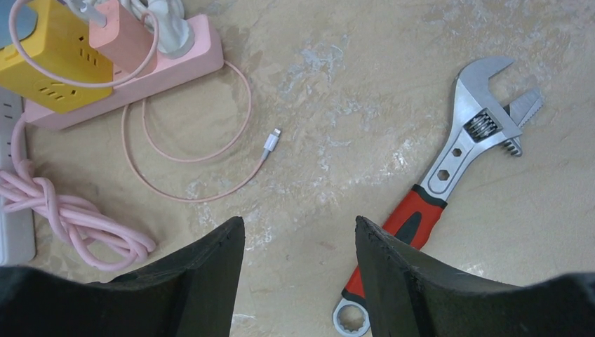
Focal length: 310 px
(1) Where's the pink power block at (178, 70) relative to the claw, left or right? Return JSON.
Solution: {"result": "left"}
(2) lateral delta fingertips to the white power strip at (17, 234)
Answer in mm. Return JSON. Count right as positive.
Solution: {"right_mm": -281}
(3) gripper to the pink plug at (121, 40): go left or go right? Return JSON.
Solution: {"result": "left"}
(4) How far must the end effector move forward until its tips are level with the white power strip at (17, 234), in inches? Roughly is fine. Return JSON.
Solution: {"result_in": 3}
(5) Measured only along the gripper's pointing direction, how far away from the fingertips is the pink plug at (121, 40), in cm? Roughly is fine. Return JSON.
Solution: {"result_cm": 15}
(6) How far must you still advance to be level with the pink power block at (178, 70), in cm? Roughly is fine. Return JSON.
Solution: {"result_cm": 16}
